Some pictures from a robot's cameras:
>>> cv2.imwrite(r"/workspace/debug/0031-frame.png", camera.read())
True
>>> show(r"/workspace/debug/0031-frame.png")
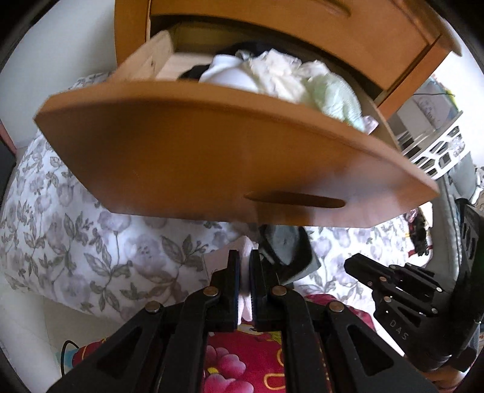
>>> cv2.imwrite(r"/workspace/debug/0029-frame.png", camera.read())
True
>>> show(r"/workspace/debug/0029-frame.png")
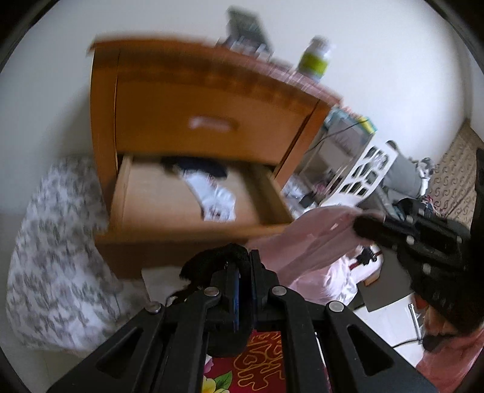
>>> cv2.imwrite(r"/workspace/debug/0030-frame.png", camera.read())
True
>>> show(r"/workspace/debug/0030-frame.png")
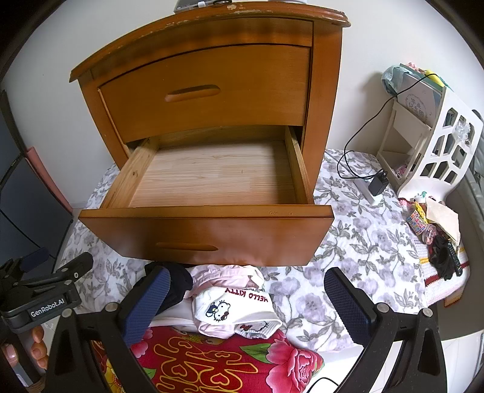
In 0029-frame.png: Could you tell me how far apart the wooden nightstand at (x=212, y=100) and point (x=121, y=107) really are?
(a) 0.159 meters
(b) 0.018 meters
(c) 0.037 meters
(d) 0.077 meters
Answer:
(a) 0.159 meters
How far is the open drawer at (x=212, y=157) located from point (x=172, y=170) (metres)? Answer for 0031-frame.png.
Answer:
0.027 meters
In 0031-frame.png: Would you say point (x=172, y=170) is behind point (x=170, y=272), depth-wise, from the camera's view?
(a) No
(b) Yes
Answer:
(a) No
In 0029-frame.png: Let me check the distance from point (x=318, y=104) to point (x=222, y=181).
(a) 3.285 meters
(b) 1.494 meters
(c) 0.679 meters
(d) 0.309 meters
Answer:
(d) 0.309 meters
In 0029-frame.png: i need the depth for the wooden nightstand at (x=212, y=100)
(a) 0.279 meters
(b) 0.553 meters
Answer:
(a) 0.279 meters
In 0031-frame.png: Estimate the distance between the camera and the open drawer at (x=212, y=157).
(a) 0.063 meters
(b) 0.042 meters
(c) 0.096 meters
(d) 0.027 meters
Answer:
(c) 0.096 meters
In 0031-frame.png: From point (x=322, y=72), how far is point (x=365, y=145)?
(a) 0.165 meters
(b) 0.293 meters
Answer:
(a) 0.165 meters
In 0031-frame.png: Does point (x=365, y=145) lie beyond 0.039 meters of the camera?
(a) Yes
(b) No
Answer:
(a) Yes
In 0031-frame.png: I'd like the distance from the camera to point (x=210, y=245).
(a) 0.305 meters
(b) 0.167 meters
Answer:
(a) 0.305 meters
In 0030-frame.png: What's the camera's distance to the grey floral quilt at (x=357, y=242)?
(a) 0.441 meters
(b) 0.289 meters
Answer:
(a) 0.441 meters
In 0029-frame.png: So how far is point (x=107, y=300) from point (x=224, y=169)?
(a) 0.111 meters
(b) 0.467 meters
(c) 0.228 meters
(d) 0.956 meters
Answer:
(b) 0.467 meters
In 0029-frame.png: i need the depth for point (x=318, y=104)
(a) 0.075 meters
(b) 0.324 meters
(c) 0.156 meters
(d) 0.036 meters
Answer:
(b) 0.324 meters
